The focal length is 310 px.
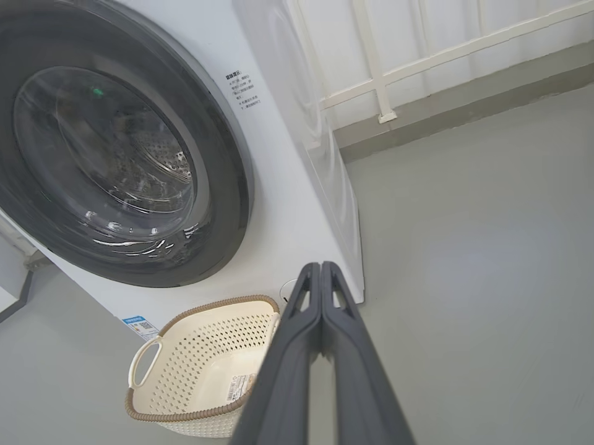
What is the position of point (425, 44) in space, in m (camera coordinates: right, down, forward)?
(0.449, -0.624, 1.037)

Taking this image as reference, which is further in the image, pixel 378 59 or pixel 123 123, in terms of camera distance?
pixel 378 59

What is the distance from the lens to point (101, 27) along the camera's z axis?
1.079 ft

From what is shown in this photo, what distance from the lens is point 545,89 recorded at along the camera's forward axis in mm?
974

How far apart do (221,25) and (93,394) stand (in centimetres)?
86.6

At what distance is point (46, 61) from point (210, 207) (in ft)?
0.889

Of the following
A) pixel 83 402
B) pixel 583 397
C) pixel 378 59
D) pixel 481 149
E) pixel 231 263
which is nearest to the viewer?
pixel 583 397

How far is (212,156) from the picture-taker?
40.7 centimetres

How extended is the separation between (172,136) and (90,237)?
267 millimetres

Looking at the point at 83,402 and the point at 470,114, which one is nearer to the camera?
the point at 83,402

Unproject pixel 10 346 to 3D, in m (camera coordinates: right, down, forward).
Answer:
(-1.090, 0.473, 1.161)

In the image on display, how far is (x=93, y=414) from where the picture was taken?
0.693 meters

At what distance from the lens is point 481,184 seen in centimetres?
77.0

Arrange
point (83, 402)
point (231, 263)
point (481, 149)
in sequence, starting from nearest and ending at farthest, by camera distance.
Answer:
point (231, 263) < point (83, 402) < point (481, 149)

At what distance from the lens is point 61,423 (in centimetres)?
71.2

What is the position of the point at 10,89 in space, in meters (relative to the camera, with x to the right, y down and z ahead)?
(-0.394, -0.184, 0.418)

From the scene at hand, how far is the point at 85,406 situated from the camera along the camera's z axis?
28.67 inches

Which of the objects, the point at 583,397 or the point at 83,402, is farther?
the point at 83,402

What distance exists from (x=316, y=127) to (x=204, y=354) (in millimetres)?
530

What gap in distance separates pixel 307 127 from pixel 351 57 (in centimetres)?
72.3

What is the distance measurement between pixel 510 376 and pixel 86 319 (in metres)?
1.219

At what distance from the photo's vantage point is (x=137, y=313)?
2.283 feet

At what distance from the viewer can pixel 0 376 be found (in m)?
1.009
